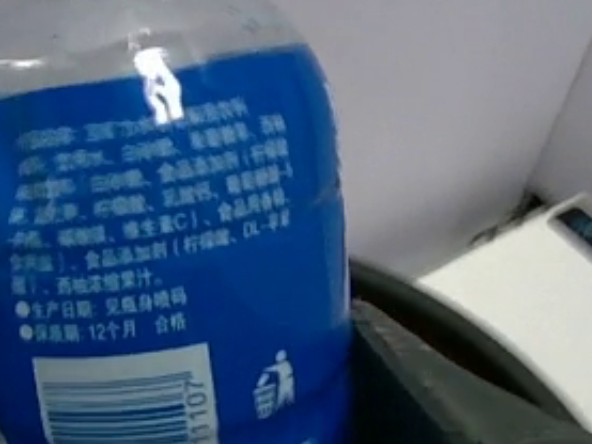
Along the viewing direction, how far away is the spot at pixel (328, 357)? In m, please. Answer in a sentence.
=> The distance between the lens and the spot at pixel (328, 357) is 0.114 m.
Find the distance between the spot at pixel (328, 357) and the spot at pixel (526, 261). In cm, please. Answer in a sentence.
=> The actual distance between the spot at pixel (328, 357) and the spot at pixel (526, 261) is close to 50.3 cm.
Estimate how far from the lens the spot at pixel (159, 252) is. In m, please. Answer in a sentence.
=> In camera coordinates, the spot at pixel (159, 252) has a depth of 0.095 m.
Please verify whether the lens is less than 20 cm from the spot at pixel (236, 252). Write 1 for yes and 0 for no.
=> 1
